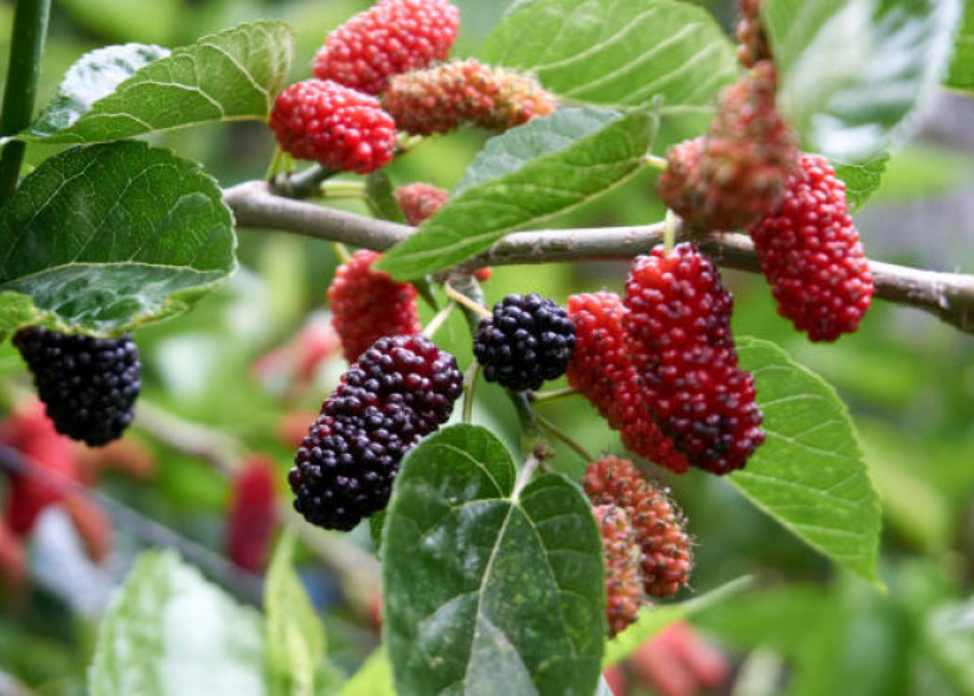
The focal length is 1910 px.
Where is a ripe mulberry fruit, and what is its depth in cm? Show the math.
Location: (690, 358)
Opposite edges: (657, 247), (727, 472)
Apparent size = √((727 − 657)² + (472 − 247)²) = 236 px
Actual size ≈ 2.6 cm
Depth = focal length × actual size ÷ apparent size = 1910 × 2.6 ÷ 236 = 21.0 cm
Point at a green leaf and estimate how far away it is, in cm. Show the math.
Location: (526, 183)
Opposite edges: (379, 266), (651, 113)
Apparent size = √((651 − 379)² + (266 − 113)²) = 312 px
Actual size ≈ 3.4 cm
Depth = focal length × actual size ÷ apparent size = 1910 × 3.4 ÷ 312 = 20.8 cm
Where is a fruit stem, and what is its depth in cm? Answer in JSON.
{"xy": [564, 437], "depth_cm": 24.3}
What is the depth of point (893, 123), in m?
0.18
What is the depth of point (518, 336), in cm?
22.1
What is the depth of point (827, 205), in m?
0.21
